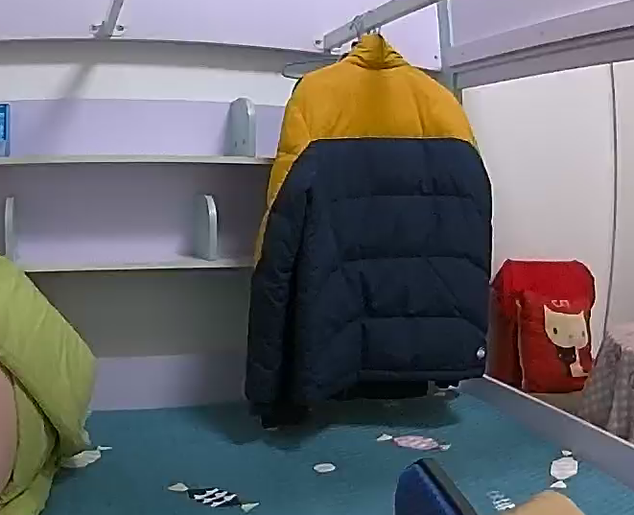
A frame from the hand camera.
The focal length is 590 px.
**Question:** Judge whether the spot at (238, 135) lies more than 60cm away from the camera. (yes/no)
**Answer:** Yes

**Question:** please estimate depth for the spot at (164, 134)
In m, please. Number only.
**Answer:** 1.376

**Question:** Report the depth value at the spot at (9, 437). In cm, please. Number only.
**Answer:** 80.1

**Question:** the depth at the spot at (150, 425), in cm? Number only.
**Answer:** 132.1

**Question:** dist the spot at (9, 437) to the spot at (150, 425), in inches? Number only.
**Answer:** 21.3

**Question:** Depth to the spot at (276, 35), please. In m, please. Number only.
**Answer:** 1.473

